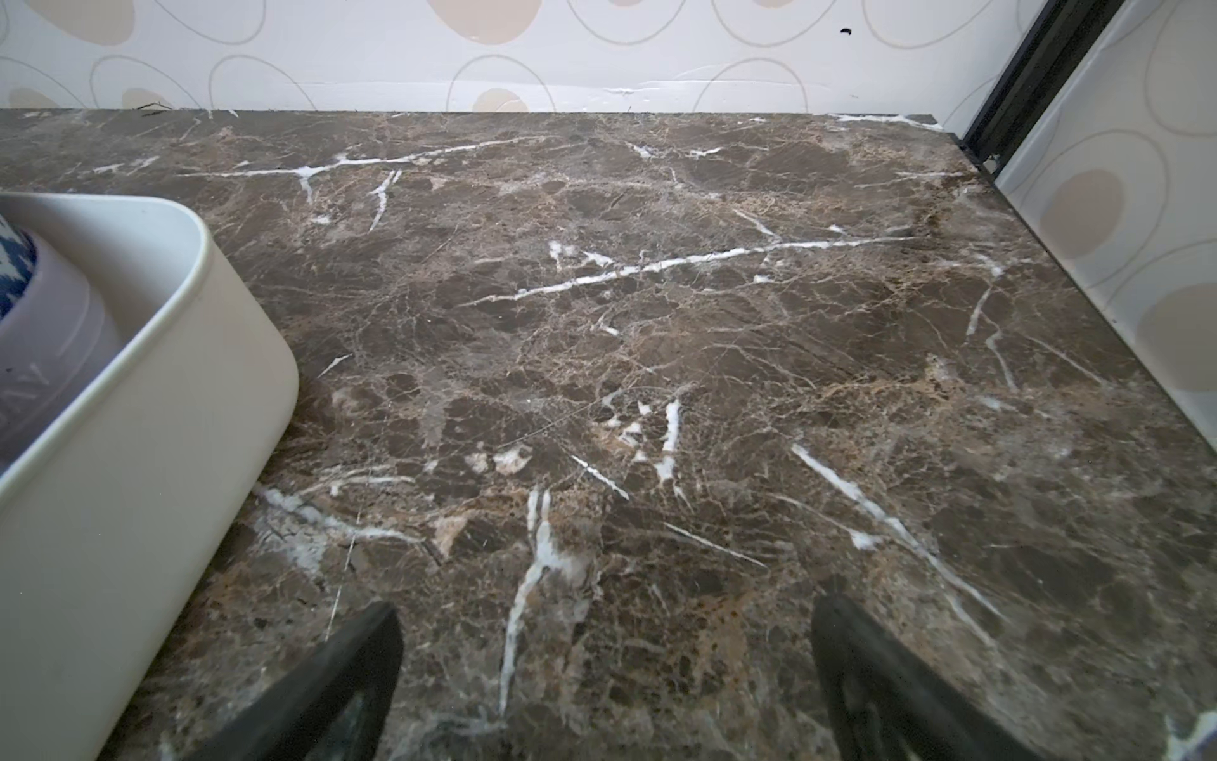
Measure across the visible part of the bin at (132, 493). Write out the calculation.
Real size ≈ 15.0 cm
Opposite edges: (149, 198), (149, 664)
Size in the image = 664 - 198 = 466 px
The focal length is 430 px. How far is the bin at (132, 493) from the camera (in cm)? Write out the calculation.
Depth = focal length × real size / size in the image = 430 × 15.0 / 466 = 13.8 cm
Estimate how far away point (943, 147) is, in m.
0.33
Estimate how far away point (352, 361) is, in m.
0.22
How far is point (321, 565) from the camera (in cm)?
16.2
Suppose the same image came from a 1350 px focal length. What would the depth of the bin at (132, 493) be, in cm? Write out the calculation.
Depth = focal length × real size / size in the image = 1350 × 15.0 / 466 = 43.5 cm
